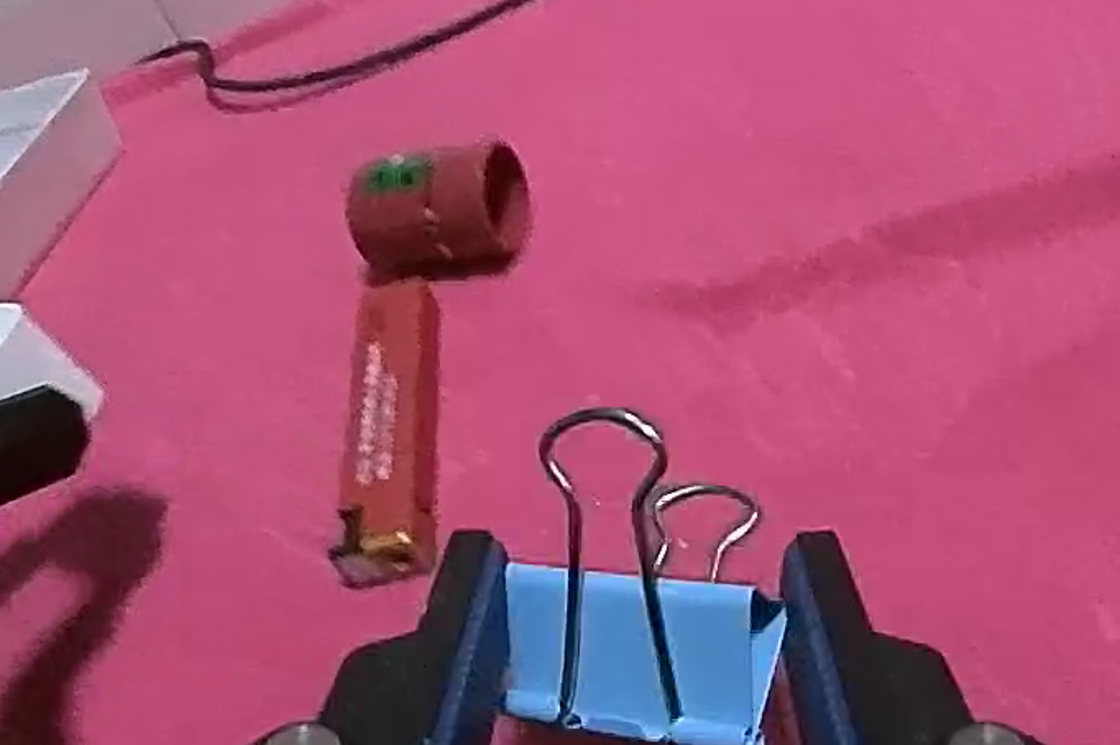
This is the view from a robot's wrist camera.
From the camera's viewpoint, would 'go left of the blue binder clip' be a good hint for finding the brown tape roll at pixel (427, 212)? yes
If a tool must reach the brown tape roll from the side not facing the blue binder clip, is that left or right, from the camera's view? left
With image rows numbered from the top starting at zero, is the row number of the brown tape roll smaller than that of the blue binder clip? yes
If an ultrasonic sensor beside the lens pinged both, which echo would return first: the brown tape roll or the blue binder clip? the blue binder clip
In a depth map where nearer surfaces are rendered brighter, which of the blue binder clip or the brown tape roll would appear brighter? the blue binder clip
